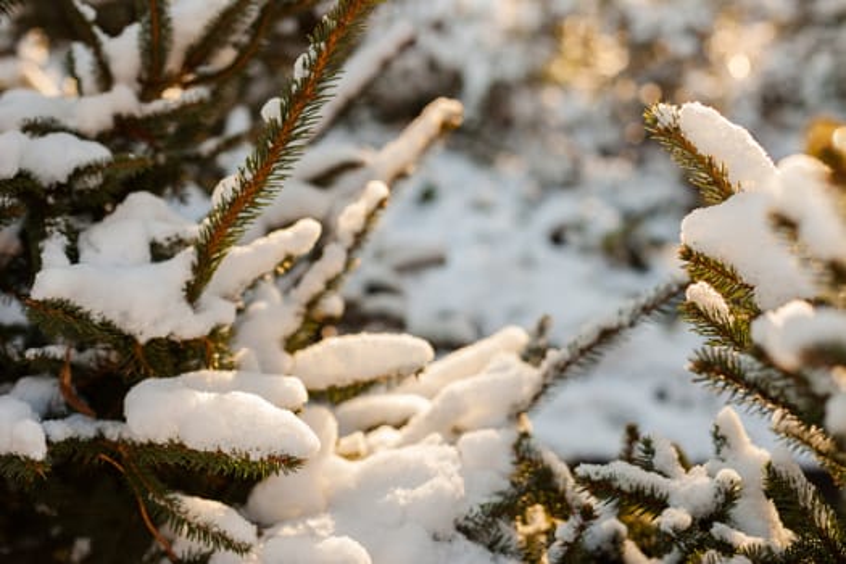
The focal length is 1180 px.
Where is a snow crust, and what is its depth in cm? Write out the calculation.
Location: (207, 423)
Edges: (124, 403), (316, 437)
Span in pixels = √((316 - 124)² + (437 - 403)²) = 195 px
True span ≈ 9.0 cm
Depth = focal length · true span / span in pixels = 1180 · 9.0 / 195 = 54.5 cm
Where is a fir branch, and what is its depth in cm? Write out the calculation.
Location: (210, 461)
Edges: (126, 450), (297, 469)
Span in pixels = √((297 - 126)² + (469 - 450)²) = 172 px
True span ≈ 7.9 cm
Depth = focal length · true span / span in pixels = 1180 · 7.9 / 172 = 54.2 cm
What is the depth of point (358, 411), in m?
0.720
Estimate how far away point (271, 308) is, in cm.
67.9
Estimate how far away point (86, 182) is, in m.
0.623
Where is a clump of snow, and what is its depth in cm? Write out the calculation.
Location: (136, 297)
Edges: (36, 277), (234, 315)
Span in pixels = √((234 - 36)² + (315 - 277)²) = 202 px
True span ≈ 9.6 cm
Depth = focal length · true span / span in pixels = 1180 · 9.6 / 202 = 56.1 cm
